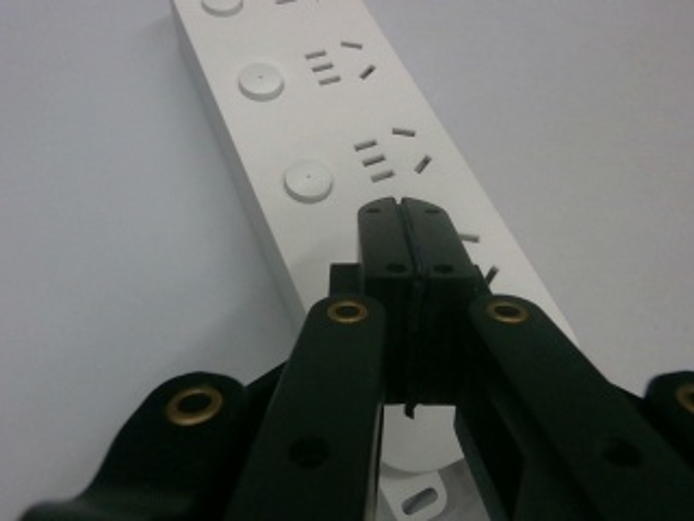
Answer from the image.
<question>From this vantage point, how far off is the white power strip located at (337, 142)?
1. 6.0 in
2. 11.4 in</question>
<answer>1. 6.0 in</answer>
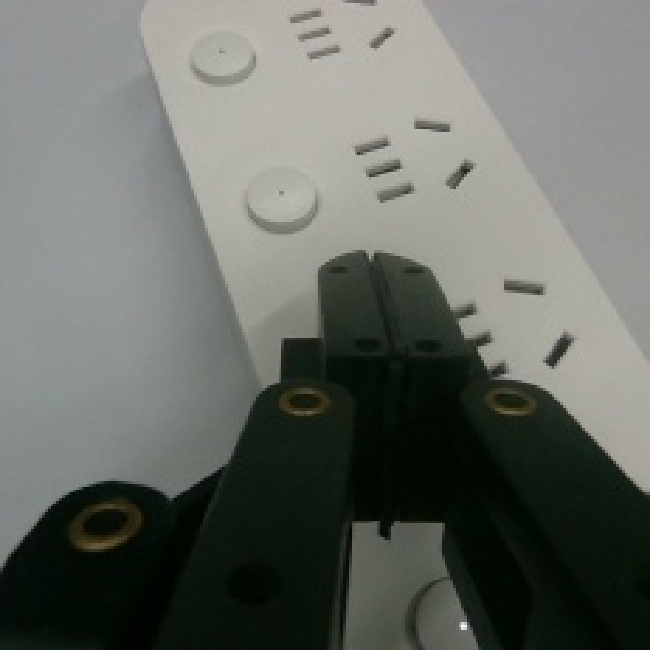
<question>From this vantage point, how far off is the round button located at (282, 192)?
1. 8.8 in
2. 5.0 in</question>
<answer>2. 5.0 in</answer>
